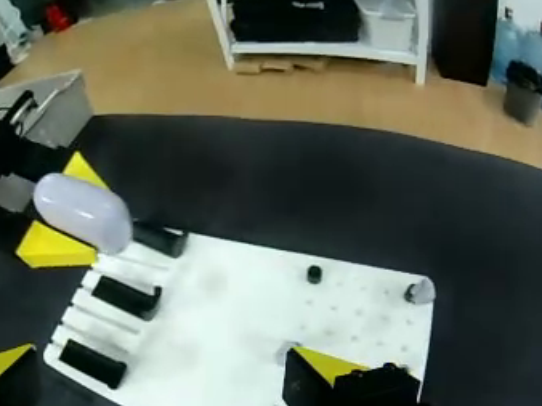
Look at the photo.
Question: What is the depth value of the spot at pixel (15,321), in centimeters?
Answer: 25.2

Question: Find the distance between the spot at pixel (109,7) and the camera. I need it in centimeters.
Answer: 336.4

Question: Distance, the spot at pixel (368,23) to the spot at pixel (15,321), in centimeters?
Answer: 186.9

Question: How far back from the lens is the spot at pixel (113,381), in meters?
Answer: 0.197

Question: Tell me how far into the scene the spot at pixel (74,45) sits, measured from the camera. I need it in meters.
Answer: 2.930

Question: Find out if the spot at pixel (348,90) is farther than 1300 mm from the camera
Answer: yes

